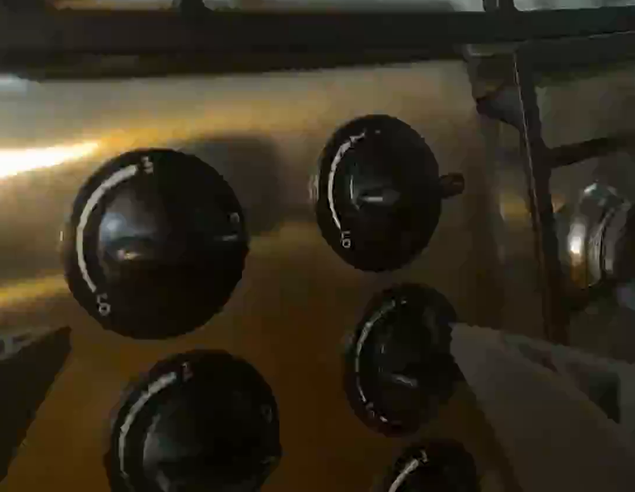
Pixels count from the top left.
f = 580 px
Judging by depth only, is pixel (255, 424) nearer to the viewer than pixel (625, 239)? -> yes
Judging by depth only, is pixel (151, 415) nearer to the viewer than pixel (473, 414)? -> yes
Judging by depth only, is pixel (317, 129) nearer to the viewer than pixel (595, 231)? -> yes
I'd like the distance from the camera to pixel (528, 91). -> 26.9 centimetres
